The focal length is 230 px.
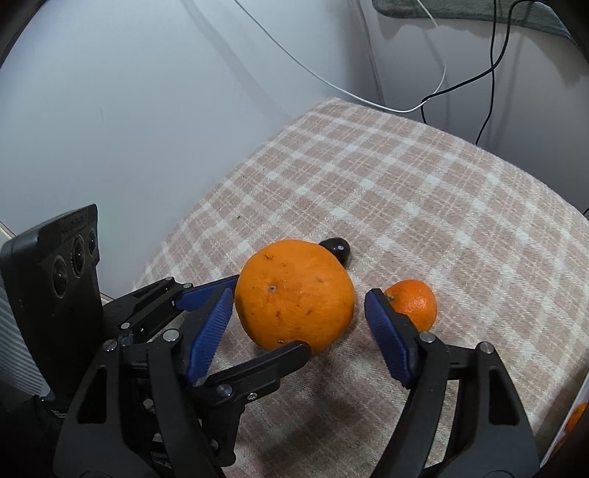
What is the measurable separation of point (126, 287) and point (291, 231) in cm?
27.4

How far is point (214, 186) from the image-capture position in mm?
286

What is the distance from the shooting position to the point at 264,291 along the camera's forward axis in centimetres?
11.6

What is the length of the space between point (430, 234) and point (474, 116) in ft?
0.98

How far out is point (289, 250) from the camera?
4.98 inches

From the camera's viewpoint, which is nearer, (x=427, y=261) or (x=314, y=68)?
(x=427, y=261)

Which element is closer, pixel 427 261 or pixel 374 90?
pixel 427 261

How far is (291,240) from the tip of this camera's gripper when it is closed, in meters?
0.03

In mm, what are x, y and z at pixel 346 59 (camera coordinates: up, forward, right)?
(299, 302, 86)

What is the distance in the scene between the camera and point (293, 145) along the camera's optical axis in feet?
0.88

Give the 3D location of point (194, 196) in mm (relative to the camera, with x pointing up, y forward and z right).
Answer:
(48, 277, -136)

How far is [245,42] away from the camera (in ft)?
0.67

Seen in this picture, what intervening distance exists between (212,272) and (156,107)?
19.4 cm

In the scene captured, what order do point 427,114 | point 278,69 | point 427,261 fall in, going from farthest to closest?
point 427,114 > point 278,69 > point 427,261

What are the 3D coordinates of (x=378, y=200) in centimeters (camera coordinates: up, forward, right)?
(2.7, 18.3, 7.0)

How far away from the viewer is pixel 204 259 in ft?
0.72

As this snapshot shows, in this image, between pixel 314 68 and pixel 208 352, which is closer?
pixel 208 352

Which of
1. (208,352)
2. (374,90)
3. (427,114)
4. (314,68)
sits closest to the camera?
(208,352)

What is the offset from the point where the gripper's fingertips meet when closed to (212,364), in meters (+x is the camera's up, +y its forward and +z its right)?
(-0.071, 0.024, -0.070)

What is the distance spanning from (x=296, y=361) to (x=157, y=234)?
0.846ft

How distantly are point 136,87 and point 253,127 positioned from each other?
0.547 ft

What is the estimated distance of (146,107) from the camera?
18.0 centimetres

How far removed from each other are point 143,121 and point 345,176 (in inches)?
9.02

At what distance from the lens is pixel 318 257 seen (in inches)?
4.82

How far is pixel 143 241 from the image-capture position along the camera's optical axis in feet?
0.84

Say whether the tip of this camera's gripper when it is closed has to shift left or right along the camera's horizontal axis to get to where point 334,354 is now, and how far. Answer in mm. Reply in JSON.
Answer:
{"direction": "right", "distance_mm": 24}

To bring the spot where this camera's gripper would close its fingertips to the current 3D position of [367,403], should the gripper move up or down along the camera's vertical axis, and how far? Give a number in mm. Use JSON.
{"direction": "down", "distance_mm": 69}
